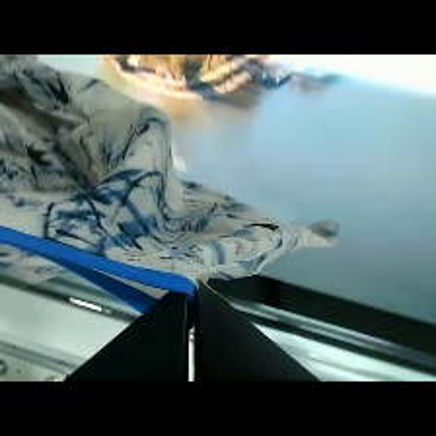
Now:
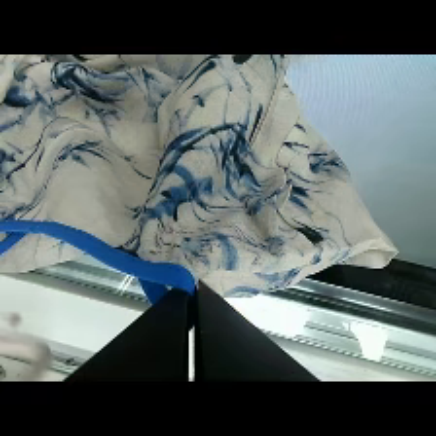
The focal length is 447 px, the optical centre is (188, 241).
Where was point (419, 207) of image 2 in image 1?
[329, 262]
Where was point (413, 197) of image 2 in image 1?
[325, 255]
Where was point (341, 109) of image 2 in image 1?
[276, 194]
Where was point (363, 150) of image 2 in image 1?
[290, 221]
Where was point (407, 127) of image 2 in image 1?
[318, 208]
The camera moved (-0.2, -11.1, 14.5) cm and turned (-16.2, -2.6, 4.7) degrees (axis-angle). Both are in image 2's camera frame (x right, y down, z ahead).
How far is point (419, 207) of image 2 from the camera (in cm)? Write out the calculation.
Same point in image 1: (329, 262)
Lens distortion: small
Without the rotation = (329, 262) rotated by (16.2, 2.6, -4.7) degrees = (353, 120)
Parallax in y = 120 - 207 = -87 px
Pixels from centre = 120 - 241 = -121 px
Depth = (focal length * move down - pixels from centre * move ahead) / parallax = (447 * (-11.1) - (-121) * 14.5) / (-87) = (-4961.7 - (-1754.5)) / (-87) = -3207.2 / (-87) = 36.9 cm
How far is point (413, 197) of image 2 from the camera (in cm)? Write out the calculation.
Same point in image 1: (325, 255)
Lens distortion: small
Without the rotation = (325, 255) rotated by (16.2, 2.6, -4.7) degrees = (348, 113)
Parallax in y = 113 - 197 = -84 px
Pixels from centre = 113 - 241 = -128 px
Depth = (focal length * move down - pixels from centre * move ahead) / parallax = (447 * (-11.1) - (-128) * 14.5) / (-84) = (-4961.7 - (-1856)) / (-84) = -3105.7 / (-84) = 37.0 cm
